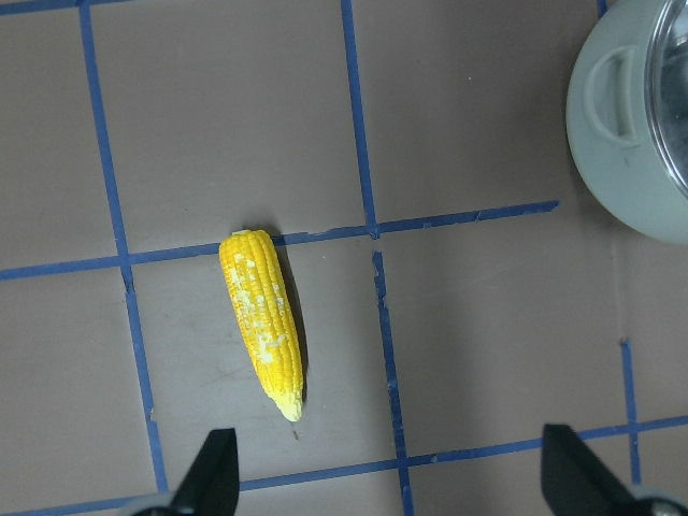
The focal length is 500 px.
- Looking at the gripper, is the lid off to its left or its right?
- Right
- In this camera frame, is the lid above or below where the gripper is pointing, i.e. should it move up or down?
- Up
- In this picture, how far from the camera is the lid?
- 36.9 cm
